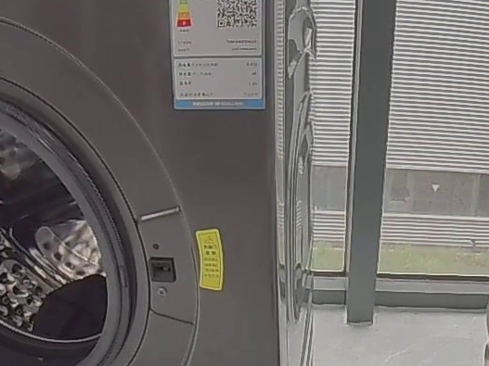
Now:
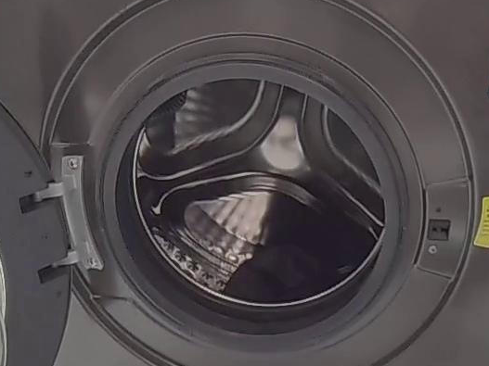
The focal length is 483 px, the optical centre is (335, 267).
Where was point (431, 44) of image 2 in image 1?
[100, 56]
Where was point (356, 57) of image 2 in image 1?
[36, 82]
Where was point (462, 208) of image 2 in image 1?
[181, 243]
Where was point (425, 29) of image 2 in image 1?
[91, 38]
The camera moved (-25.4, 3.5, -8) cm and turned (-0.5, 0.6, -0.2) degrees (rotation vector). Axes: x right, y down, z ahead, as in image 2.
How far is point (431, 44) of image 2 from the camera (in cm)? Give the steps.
Match in image 1: (100, 56)
Lens distortion: too large to triangulate
Depth by eye ≈ 38.7 cm
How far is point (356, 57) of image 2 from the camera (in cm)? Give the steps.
Match in image 1: (36, 82)
Lens distortion: too large to triangulate
Depth by eye ≈ 40.1 cm
